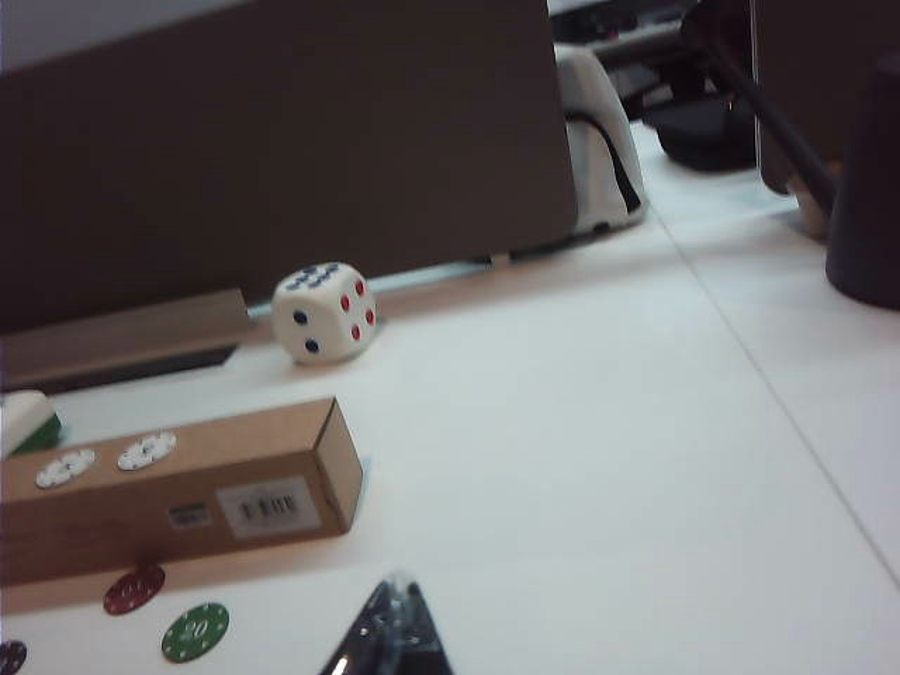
> how far ahead of the gripper tips is the red chip at (132, 591) along its axis
203 mm
> The gripper should point straight at the red chip at (132, 591). How far must it move in each in-plane direction?
Left 207 mm and down 279 mm
